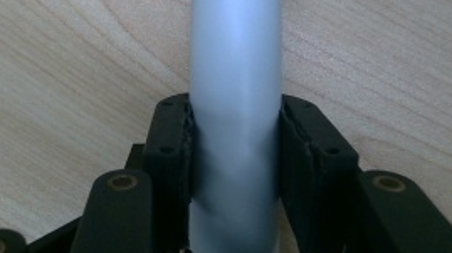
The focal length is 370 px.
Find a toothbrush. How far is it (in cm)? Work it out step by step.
Pixel: (234, 91)
Edges: (190, 99), (279, 101)
Size in the image = sqrt((279 - 190)^2 + (101 - 99)^2) = 89 px
Real size ≈ 2.0 cm
Distance from the camera = focal length * real size / size in the image = 370 * 2.0 / 89 = 8.3 cm
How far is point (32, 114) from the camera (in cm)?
11.5
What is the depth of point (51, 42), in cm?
11.5
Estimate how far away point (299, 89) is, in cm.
11.1
